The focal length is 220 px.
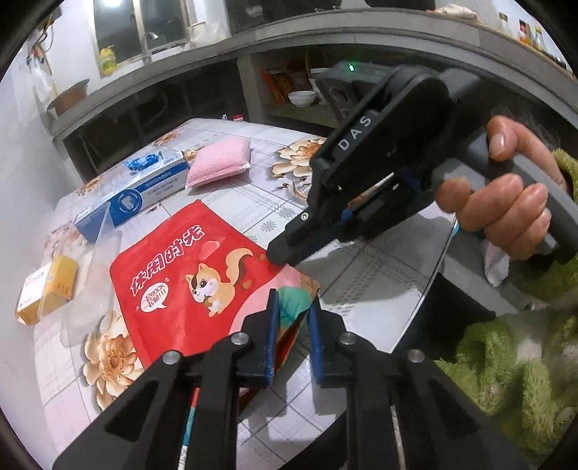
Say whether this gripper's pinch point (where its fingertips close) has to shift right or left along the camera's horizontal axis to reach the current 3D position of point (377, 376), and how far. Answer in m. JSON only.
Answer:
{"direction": "right", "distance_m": 0.029}

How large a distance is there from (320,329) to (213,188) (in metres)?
0.24

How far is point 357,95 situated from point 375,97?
0.06 meters

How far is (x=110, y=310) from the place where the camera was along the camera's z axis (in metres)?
0.16

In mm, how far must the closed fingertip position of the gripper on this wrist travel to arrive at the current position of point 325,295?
35

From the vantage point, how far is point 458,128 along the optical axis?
0.08 m

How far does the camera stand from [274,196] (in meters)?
0.24

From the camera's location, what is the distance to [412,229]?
0.18 m

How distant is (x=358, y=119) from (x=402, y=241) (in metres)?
0.13

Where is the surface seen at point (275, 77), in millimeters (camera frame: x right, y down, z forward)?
(-67, -802, 852)

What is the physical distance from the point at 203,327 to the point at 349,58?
1.35m

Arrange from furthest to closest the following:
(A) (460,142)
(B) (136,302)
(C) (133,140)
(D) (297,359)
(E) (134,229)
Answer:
(C) (133,140) → (E) (134,229) → (B) (136,302) → (D) (297,359) → (A) (460,142)

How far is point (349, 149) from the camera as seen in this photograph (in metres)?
0.09

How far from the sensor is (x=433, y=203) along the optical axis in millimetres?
202

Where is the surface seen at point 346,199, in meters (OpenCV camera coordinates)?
(0.030, -0.023, 0.111)

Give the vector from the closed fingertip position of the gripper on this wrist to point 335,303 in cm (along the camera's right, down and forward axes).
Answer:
(3.3, 0.7, 1.8)

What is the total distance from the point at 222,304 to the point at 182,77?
1382 mm

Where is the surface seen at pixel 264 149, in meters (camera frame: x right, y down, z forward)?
(-0.038, -0.149, 0.327)

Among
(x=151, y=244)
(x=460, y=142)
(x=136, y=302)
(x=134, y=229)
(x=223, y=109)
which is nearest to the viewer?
(x=460, y=142)

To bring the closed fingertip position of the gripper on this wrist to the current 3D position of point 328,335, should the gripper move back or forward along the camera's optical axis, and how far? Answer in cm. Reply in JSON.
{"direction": "back", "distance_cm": 4.7}

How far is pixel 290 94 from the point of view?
32.97 inches

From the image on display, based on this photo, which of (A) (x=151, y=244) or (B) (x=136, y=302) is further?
(A) (x=151, y=244)

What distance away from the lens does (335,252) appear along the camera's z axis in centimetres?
17.9

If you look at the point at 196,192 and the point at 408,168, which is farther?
the point at 196,192

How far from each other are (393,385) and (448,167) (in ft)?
0.37

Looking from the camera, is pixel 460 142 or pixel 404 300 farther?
pixel 404 300

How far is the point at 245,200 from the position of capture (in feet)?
0.79
